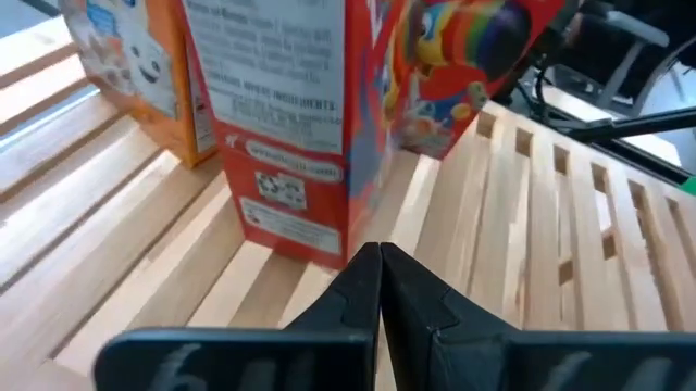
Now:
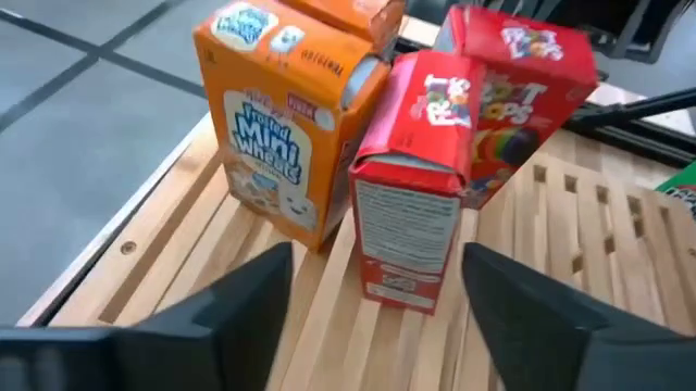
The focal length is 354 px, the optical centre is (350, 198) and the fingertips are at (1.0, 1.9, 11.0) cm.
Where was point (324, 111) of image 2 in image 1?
out of view
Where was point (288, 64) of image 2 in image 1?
out of view
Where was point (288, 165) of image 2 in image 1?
out of view
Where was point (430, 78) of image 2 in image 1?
out of view
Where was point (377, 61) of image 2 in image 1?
out of view
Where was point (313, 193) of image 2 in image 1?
[155, 21]
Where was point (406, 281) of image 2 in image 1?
[290, 184]
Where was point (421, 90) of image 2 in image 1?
out of view
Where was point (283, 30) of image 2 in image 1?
out of view
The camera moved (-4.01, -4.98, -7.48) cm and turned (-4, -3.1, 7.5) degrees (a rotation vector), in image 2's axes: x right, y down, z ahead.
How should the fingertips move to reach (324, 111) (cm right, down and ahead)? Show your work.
Same point in image 1: out of view, so can't triangulate
Depth by eye ~ 13.5 cm
Right of the camera = (x - centre x) * depth / focal length = (324 - 350) * 13.5 / 354 = -1.0 cm
Down from the camera = (y - centre y) * depth / focal length = (111 - 198) * 13.5 / 354 = -3.3 cm
From the fingertips = (right, down, depth) - fingertips = (-1.0, -3.3, 13.5) - (1.0, 1.9, 11.0) = (-2.0, -5.2, 2.5) cm
Between the fingers? no
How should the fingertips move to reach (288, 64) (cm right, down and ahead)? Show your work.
Same point in image 1: out of view, so can't triangulate
Depth by eye ~ 13.2 cm
Right of the camera = (x - centre x) * depth / focal length = (288 - 350) * 13.2 / 354 = -2.3 cm
Down from the camera = (y - centre y) * depth / focal length = (64 - 198) * 13.2 / 354 = -5.0 cm
From the fingertips = (right, down, depth) - fingertips = (-2.3, -5.0, 13.2) - (1.0, 1.9, 11.0) = (-3.3, -6.9, 2.2) cm
Between the fingers? no
